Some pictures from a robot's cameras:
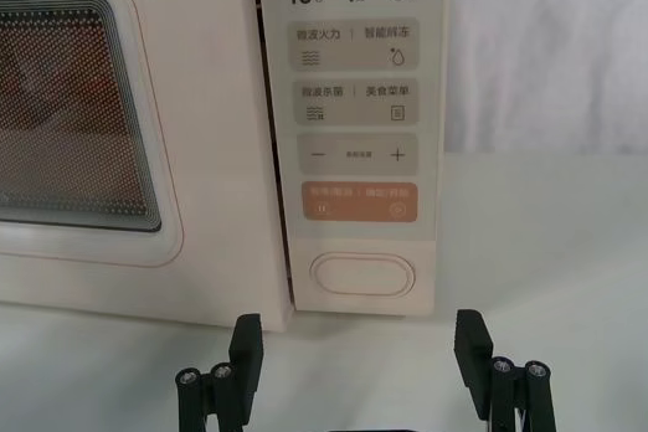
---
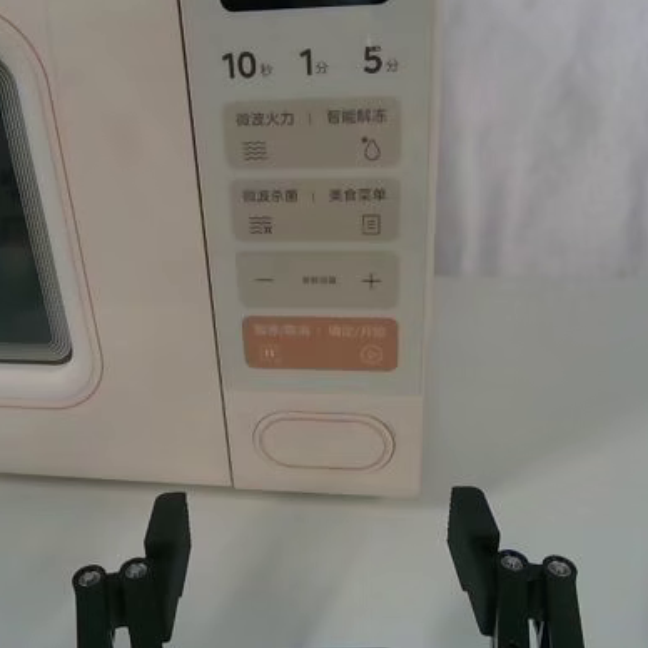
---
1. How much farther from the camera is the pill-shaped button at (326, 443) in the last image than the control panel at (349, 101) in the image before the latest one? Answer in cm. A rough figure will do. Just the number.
4
